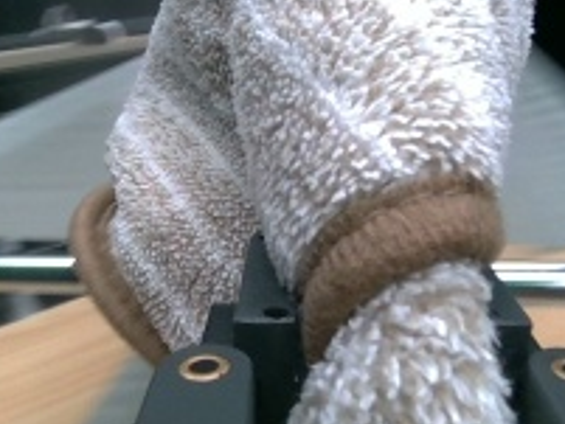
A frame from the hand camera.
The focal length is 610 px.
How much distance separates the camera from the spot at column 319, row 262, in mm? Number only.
83
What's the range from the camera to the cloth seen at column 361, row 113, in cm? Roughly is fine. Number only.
8
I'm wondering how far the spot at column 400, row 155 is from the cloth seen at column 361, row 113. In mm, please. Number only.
9
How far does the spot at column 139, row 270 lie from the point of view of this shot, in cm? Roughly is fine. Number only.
12
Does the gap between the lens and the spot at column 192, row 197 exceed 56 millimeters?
yes
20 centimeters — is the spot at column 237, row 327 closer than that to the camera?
yes
